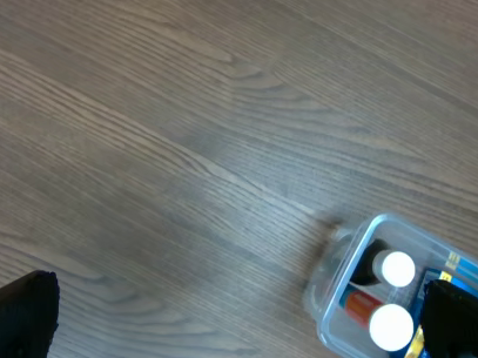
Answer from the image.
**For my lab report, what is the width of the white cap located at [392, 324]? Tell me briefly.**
Looks like 0.034 meters.

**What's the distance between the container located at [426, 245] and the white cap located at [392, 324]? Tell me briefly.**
Looks like 0.105 meters.

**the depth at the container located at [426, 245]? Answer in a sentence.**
The camera is 0.365 meters from the container located at [426, 245].

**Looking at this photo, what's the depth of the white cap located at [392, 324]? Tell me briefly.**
0.292 meters.

